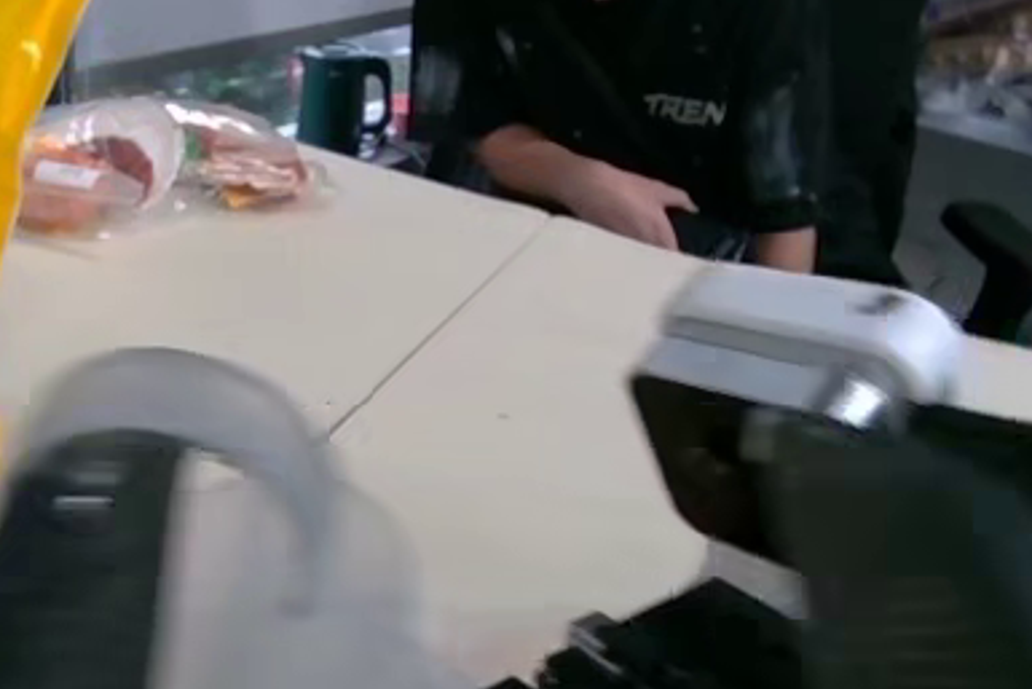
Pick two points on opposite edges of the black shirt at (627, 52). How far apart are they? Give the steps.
Actual size ≈ 39.3 cm
Endpoints: (416, 52), (824, 52)
Apparent size = 824 − 416 = 408 px
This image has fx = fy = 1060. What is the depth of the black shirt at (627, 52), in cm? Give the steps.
Distance = focal length × actual size / apparent size = 1060 × 39.3 / 408 = 102.1 cm
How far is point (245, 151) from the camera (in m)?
0.708
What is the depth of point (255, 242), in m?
0.666
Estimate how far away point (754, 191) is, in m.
1.008
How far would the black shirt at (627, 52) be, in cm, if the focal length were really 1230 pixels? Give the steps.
Distance = focal length × actual size / apparent size = 1230 × 39.3 / 408 = 118.5 cm
